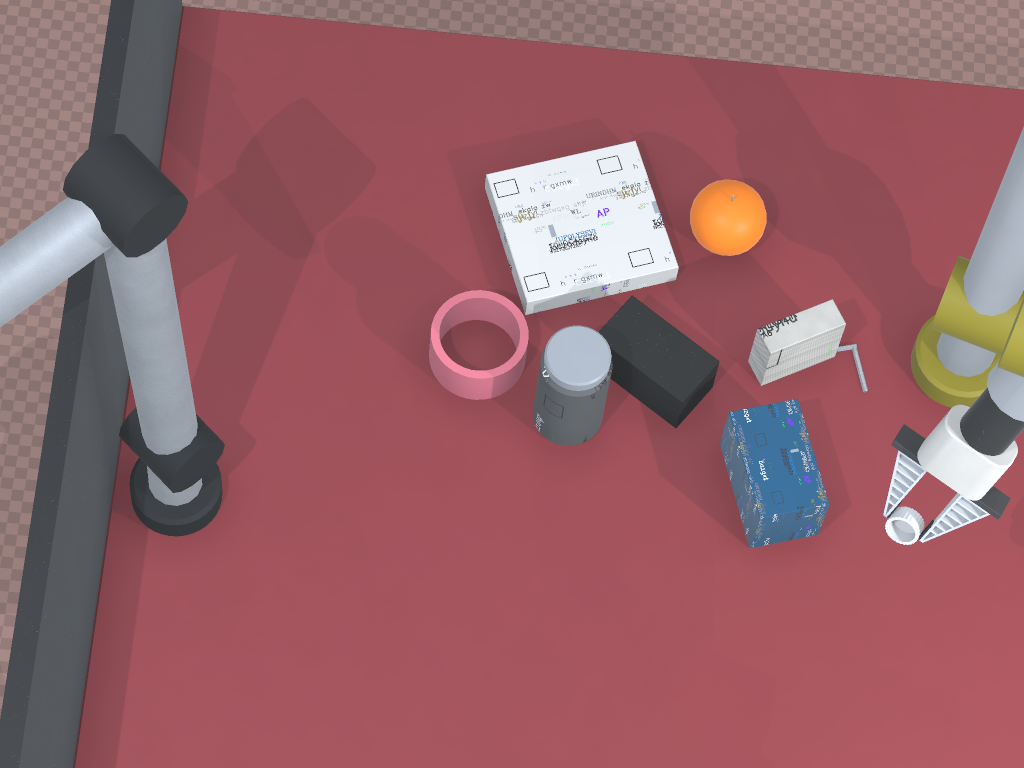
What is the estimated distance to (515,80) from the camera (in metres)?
3.28

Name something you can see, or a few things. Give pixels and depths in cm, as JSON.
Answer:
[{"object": "box", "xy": [774, 473], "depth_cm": 303.3}, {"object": "hex key", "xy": [857, 363], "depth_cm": 316.2}]

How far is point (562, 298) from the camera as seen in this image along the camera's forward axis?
315.7 cm

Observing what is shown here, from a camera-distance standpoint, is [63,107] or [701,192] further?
[63,107]

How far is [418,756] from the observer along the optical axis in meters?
2.98

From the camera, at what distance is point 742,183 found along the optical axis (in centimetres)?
317.6

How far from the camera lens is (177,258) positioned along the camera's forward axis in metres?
3.17

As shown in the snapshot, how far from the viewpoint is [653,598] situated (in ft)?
10.02

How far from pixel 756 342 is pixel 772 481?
0.504 ft

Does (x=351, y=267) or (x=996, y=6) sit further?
(x=996, y=6)

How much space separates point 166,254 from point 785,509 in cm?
70.9

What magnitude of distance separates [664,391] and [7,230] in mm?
1255

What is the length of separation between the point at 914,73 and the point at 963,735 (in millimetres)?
1413

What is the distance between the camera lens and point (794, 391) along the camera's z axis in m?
3.15

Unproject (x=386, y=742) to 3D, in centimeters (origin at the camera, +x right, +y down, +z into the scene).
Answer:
(-11.3, 32.3, 298.1)

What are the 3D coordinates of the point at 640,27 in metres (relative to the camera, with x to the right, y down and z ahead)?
(0.164, -0.456, 4.233)

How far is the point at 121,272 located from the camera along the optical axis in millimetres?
2574
